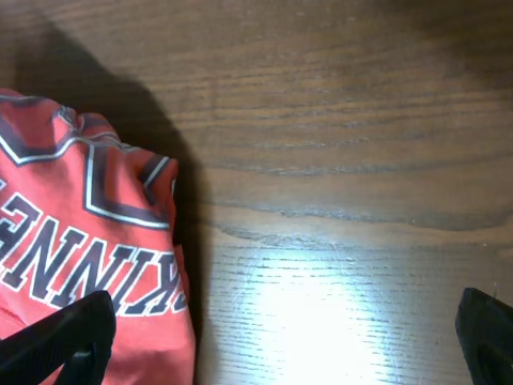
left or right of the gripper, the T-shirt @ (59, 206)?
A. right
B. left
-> B
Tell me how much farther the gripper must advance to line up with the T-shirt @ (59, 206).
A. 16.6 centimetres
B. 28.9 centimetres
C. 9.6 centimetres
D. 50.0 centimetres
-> C
